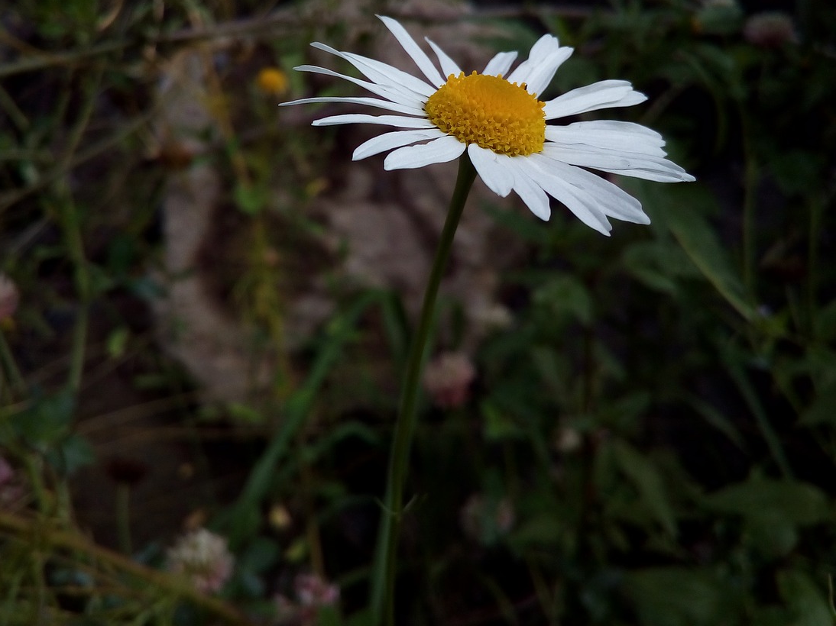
Guess how far the white daisy flower located at <508, 127> is from the lens.
1) 0.128 m
2) 0.063 m
1

The flower disc floret located at <489, 113>: more than 0.2 m from the lens or not?
1) Yes
2) No
2

Does the white petal located at <616, 161> fall at a range of less than 0.054 m from the camera?
1) No
2) Yes
1

Which is at less depth: the green leaf located at <700, 245> or the spot at pixel <724, 326>?
1) the green leaf located at <700, 245>
2) the spot at pixel <724, 326>
1

Checking: how far is the white petal located at <616, 161> from the green leaf located at <700, 245>?
1) 0.073 m
2) 0.042 m
1

Quick one: depth of the spot at pixel <283, 513>?
1) 0.246 m
2) 0.152 m
3) 0.643 m
4) 0.398 m
1

Tell me the distance from the camera to the serrated leaf located at <646, 483>.
1) 0.199 m
2) 0.322 m
1

Am I right that the spot at pixel <798, 82> is closer to the camera than the spot at pixel <720, 396>, or not?
1) Yes
2) No
1

